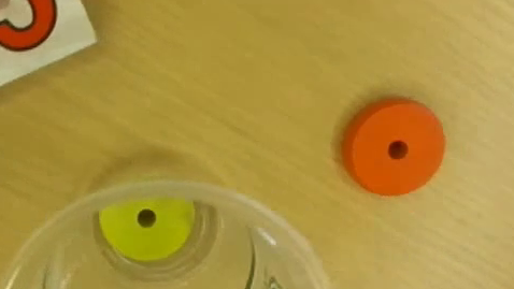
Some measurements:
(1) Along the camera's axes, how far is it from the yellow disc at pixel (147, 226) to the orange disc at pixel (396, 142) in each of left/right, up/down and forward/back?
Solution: 0.095 m right, 0.032 m up and 0.012 m back
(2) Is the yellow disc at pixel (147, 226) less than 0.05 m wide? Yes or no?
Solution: yes
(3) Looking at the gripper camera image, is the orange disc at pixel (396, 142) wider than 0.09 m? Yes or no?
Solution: no
